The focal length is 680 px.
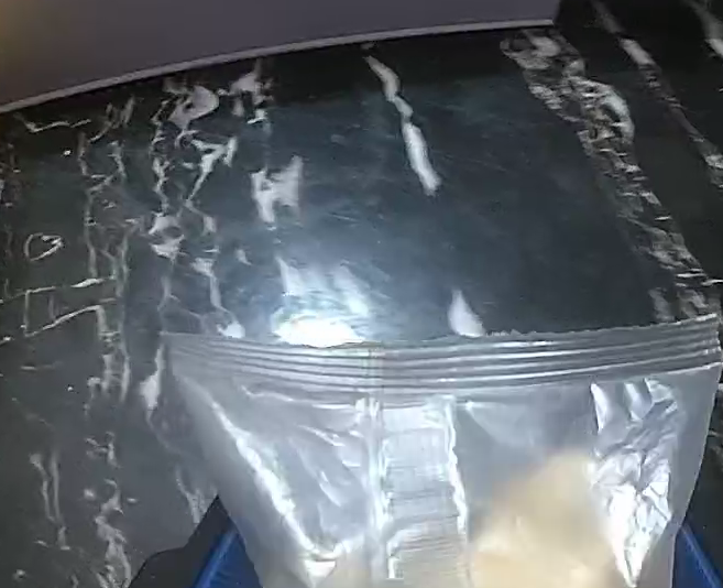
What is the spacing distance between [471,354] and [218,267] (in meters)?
0.08

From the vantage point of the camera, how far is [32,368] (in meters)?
0.15

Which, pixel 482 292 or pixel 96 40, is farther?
pixel 96 40

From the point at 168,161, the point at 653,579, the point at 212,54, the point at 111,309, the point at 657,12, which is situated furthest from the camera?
the point at 657,12

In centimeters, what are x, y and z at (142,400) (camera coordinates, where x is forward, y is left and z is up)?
(14.2, 4.9, -2.3)

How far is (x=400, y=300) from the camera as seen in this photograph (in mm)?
159

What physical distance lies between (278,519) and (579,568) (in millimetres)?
45

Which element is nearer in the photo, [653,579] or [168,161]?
[653,579]

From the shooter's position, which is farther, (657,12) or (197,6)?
(657,12)

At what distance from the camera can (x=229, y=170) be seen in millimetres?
183

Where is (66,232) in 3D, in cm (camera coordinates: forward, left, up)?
(16.9, 8.0, 1.6)

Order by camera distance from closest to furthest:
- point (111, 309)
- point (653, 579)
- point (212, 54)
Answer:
point (653, 579) < point (111, 309) < point (212, 54)

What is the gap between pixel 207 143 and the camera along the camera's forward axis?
0.19m

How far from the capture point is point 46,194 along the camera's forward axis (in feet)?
0.58

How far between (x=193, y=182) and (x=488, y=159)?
0.272 ft

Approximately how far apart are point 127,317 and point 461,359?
0.09 m

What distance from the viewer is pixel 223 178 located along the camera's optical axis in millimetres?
181

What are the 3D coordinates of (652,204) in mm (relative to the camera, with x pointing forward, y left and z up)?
(181, -83, 26)

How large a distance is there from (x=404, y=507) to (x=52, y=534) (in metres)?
0.08

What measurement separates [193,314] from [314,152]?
6.1 centimetres

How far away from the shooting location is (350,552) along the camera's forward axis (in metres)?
0.09

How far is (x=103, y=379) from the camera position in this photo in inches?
5.71

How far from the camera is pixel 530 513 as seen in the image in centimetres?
9.4
